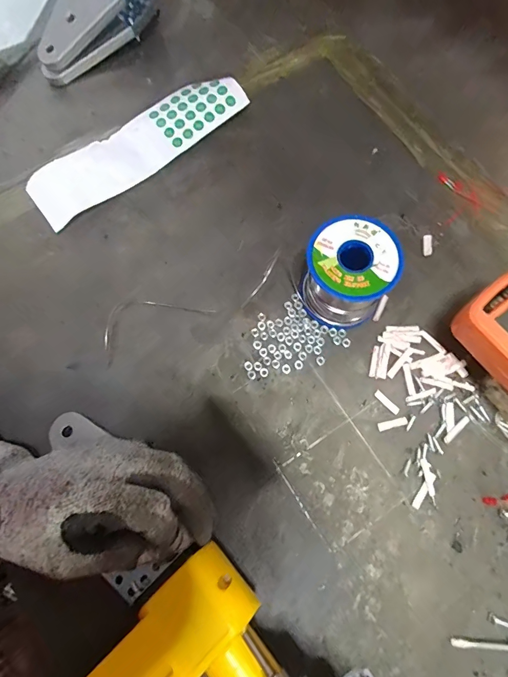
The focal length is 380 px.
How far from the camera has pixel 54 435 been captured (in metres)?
0.286

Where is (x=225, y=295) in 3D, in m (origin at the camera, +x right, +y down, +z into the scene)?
(-0.025, -0.037, 0.329)

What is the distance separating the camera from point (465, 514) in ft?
0.908

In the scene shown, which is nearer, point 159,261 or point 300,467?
point 300,467

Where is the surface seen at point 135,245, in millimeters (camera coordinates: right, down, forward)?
(-107, -85, 348)

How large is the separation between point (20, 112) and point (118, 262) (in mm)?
219

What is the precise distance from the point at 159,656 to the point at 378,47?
548mm

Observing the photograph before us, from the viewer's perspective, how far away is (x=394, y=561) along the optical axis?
0.884 ft

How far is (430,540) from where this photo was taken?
273mm

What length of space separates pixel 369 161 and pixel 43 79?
0.355 meters

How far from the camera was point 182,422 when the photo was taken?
302 mm

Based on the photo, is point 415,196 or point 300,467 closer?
point 300,467

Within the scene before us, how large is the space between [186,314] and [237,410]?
0.302 ft

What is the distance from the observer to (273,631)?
0.257 m

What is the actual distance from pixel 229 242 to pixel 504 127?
0.964ft

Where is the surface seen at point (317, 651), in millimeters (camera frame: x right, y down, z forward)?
(42, 208, 256)

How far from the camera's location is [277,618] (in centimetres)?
25.9

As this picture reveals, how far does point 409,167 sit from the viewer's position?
1.172 feet

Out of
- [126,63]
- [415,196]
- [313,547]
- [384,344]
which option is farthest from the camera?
[126,63]

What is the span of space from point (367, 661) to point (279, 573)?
0.077 m

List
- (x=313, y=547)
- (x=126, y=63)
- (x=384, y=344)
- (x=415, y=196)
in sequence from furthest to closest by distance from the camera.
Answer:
(x=126, y=63)
(x=415, y=196)
(x=384, y=344)
(x=313, y=547)

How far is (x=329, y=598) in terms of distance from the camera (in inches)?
10.42
